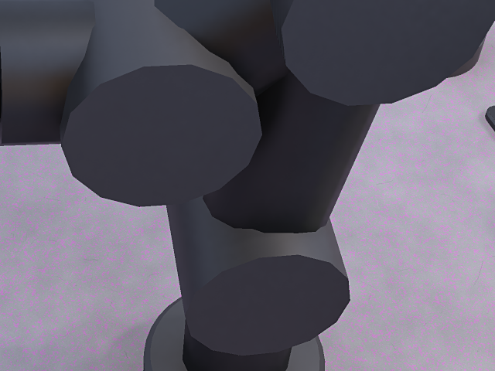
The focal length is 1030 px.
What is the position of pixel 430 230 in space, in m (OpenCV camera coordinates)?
(0.139, 0.034, 0.783)

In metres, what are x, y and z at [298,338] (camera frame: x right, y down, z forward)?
(0.028, 0.084, 0.563)

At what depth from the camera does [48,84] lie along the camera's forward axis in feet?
1.43

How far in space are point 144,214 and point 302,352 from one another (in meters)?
0.18

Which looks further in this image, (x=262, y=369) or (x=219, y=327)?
(x=262, y=369)

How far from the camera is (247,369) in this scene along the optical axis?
604 millimetres

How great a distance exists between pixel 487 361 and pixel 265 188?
28.9 cm

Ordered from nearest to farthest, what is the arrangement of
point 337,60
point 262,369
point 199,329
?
point 337,60 < point 199,329 < point 262,369

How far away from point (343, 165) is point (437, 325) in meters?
0.27

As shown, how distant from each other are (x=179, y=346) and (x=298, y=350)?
7.5 centimetres

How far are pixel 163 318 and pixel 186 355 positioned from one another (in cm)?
4.1

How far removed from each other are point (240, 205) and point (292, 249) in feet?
0.11

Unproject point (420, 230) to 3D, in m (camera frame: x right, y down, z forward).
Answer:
(0.131, 0.034, 0.782)

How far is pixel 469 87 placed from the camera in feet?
2.95

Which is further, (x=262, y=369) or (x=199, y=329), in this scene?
(x=262, y=369)

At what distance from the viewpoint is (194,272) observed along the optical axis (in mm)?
521

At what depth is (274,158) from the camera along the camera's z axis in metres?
0.48

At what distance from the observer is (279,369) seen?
623 millimetres

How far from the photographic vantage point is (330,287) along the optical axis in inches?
20.95

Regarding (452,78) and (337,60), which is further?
(452,78)

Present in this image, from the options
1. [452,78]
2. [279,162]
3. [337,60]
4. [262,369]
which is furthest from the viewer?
[452,78]

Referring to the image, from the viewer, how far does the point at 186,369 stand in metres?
0.64

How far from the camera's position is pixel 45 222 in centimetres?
75.5
